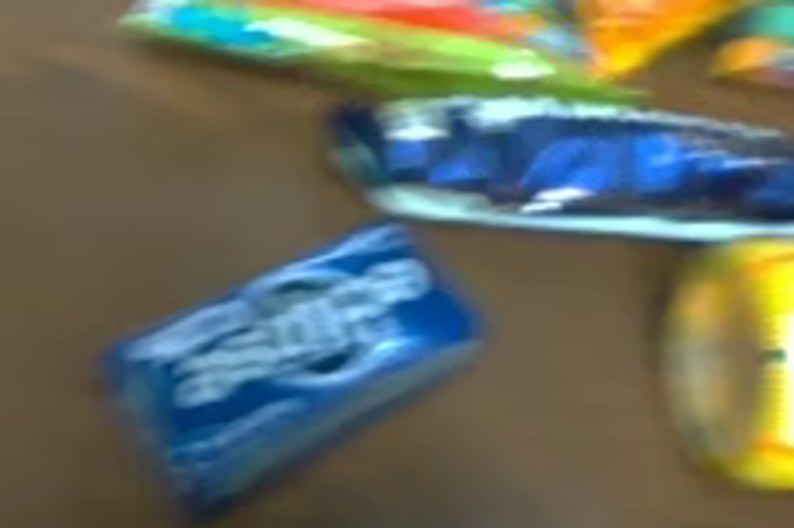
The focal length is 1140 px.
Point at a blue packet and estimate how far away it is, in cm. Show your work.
Pixel: (250, 375)
Edges: (146, 439), (433, 270)
Size in pixels = √((433 - 146)² + (439 - 270)²) = 333 px
Real size ≈ 7.7 cm
Depth = focal length · real size / size in pixels = 1140 · 7.7 / 333 = 26.4 cm
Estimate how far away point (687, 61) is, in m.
0.38
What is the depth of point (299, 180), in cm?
31.2
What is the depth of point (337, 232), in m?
0.30
